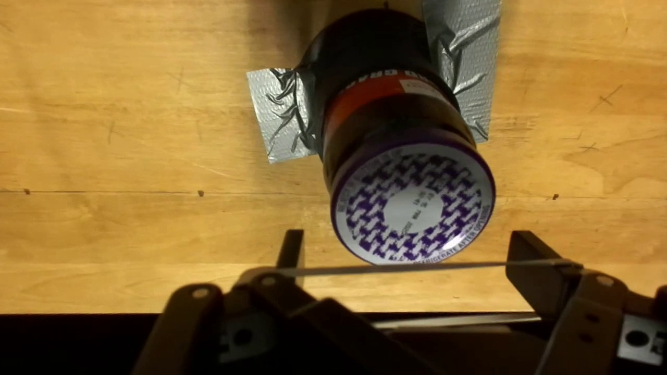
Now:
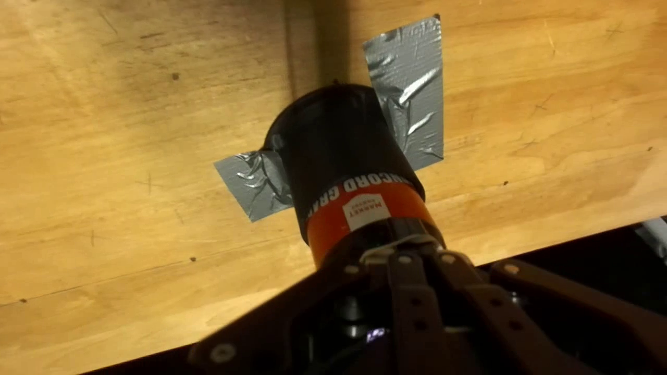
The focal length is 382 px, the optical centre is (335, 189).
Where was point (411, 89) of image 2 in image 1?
[463, 35]
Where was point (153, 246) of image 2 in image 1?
[166, 162]
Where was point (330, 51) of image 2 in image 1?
out of view
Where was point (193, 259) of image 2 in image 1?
[200, 193]
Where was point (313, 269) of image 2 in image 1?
[323, 250]
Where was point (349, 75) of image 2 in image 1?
[400, 1]
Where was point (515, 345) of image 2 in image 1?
on the gripper
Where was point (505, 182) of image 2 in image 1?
[555, 195]
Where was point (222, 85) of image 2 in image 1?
out of view
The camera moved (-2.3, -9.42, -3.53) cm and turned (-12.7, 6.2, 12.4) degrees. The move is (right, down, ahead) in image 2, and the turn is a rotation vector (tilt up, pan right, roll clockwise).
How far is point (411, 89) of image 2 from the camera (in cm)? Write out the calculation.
Match in image 1: (463, 35)
Lens distortion: small
With the camera's turn undone = (463, 35) rotated by (12.7, -6.2, -12.4) degrees = (383, -92)
Disparity in y = -92 - 89 = -181 px
Pixels from centre = -92 - 189 = -281 px
Depth = (focal length · move down - pixels from centre · move ahead) / disparity = (382 · (-9.42) - (-281) · (-3.53)) / (-181) = (-3598.44 - 991.93) / (-181) = -4590.37 / (-181) = 25.4 cm
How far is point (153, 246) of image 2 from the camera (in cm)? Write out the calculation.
Match in image 1: (166, 162)
Lens distortion: small
With the camera's turn undone = (166, 162) rotated by (12.7, -6.2, -12.4) degrees = (96, 116)
Disparity in y = 116 - 246 = -130 px
Pixels from centre = 116 - 189 = -73 px
Depth = (focal length · move down - pixels from centre · move ahead) / disparity = (382 · (-9.42) - (-73) · (-3.53)) / (-130) = (-3598.44 - 257.69) / (-130) = -3856.13 / (-130) = 29.7 cm
